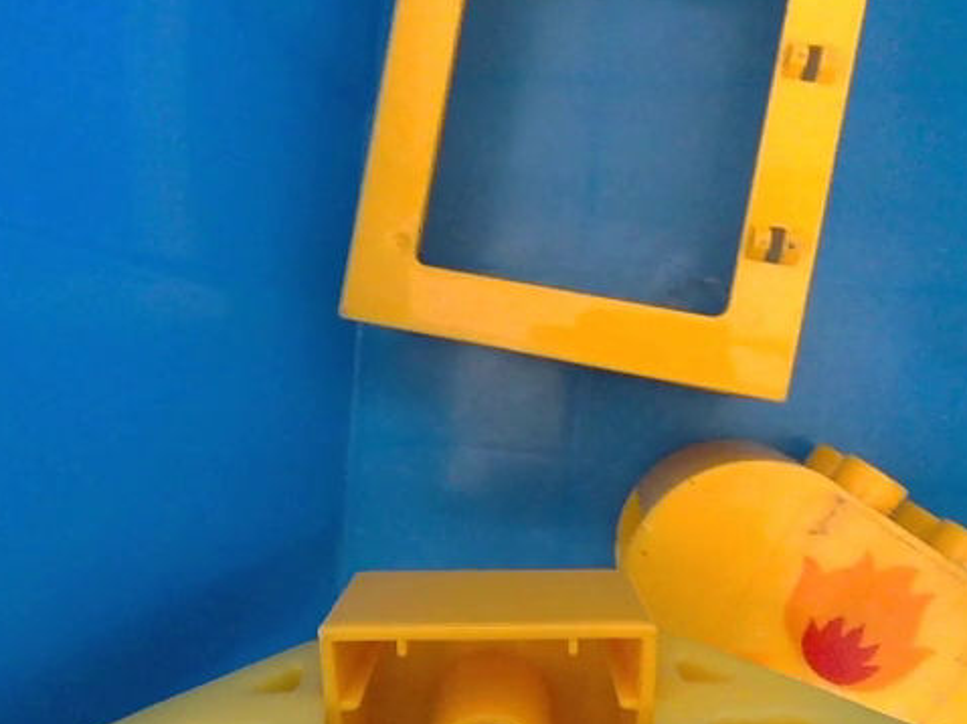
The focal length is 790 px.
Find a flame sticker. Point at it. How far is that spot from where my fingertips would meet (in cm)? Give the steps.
Where the fingertips would meet: pixel (489, 678), depth ≈ 9.3 cm
Flame sticker: pixel (852, 619), depth ≈ 10.3 cm
Forward = object depth - fingertip depth = 10.3 - 9.3 = 1.0 cm
Right of the fingertips ≈ 4.8 cm
Down from the fingertips ≈ -0.4 cm
Distance = √(forward² + right² + down²) = √(1.0² + 4.8² + (-0.4)²) = 4.9 cm
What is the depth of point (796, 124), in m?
0.104
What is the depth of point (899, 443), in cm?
13.2
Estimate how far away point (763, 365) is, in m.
0.105
